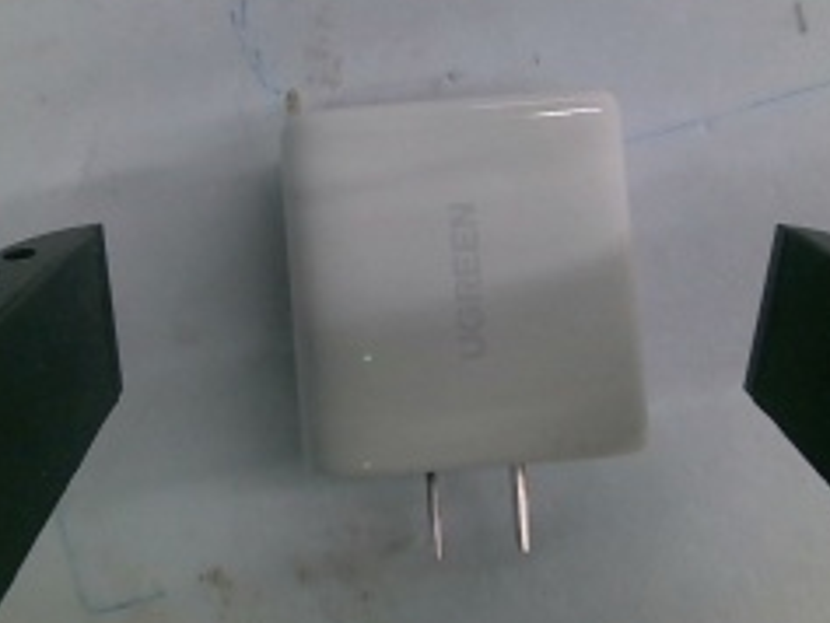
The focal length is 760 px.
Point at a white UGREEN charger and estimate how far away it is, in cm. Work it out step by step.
Pixel: (460, 229)
Endpoints: (449, 104), (475, 464)
Span in the image = sqrt((475 - 449)^2 + (464 - 104)^2) = 361 px
Actual span: about 4.3 cm
Distance from the camera = focal length * actual span / span in the image = 760 * 4.3 / 361 = 9.1 cm
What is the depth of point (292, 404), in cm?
12.0
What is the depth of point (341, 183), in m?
0.093
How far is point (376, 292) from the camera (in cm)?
9.2
